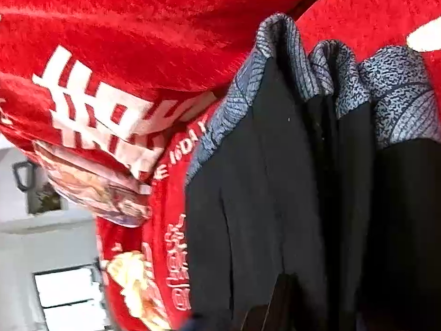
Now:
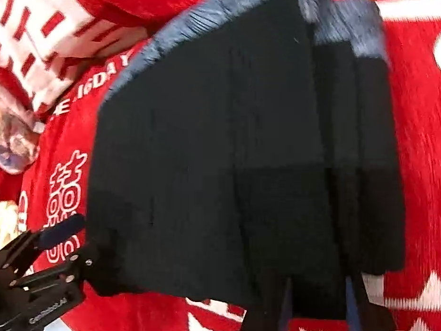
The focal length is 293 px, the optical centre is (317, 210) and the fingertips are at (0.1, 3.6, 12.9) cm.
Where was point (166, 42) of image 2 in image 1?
[216, 134]
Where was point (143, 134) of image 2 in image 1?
[220, 219]
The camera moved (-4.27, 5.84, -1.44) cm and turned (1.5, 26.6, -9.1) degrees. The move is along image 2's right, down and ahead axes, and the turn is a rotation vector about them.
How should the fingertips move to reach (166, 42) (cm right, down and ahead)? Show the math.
Same point in image 1: (216, 134)
Lens distortion: too large to triangulate
Estimated depth ~ 16.3 cm
Right of the camera ~ -10.7 cm
Down from the camera ~ -11.9 cm
Offset = (right, down, depth) - fingertips = (-10.7, -11.9, 16.3) - (0.1, 3.6, 12.9) = (-10.8, -15.5, 3.4) cm
Between the fingers? no
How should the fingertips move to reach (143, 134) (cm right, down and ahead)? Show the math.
Same point in image 1: (220, 219)
Lens distortion: too large to triangulate
Estimated depth ~ 17.9 cm
Right of the camera ~ -12.5 cm
Down from the camera ~ -5.4 cm
Offset = (right, down, depth) - fingertips = (-12.5, -5.4, 17.9) - (0.1, 3.6, 12.9) = (-12.6, -9.0, 5.0) cm
Between the fingers? no
